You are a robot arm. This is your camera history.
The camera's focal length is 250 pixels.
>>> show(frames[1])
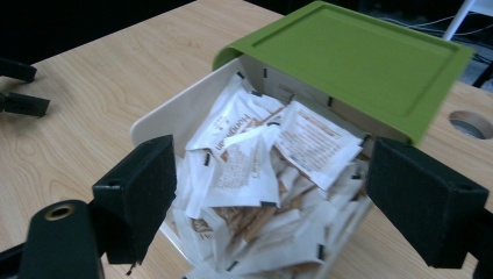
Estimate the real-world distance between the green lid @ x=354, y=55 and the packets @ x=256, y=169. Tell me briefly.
Roughly 11.5 cm.
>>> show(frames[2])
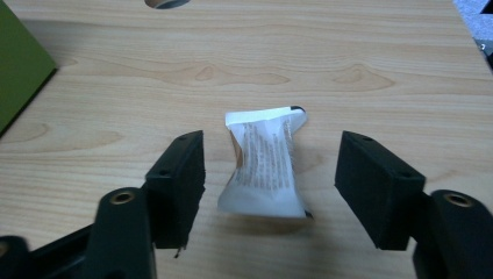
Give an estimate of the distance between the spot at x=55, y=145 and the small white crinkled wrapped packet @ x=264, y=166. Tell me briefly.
About 12.7 cm, straight-line.
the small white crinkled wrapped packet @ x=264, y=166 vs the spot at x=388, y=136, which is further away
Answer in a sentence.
My answer is the spot at x=388, y=136.
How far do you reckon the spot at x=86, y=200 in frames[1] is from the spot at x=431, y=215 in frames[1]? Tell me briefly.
Around 27.8 cm.
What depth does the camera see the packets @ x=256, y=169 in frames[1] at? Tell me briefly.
Roughly 15.9 cm.
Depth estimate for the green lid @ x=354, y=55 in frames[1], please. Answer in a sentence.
I'd estimate 18.9 cm.
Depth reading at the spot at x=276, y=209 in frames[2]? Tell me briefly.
Looks like 10.6 cm.
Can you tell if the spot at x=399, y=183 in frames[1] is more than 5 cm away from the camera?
yes
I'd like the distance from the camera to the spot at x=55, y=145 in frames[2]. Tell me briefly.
About 15.0 cm from the camera.
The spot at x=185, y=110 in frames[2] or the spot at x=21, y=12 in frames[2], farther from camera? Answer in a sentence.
The spot at x=21, y=12 in frames[2] is the more distant one.
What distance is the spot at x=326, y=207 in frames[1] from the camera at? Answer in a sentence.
Its depth is about 15.1 cm.
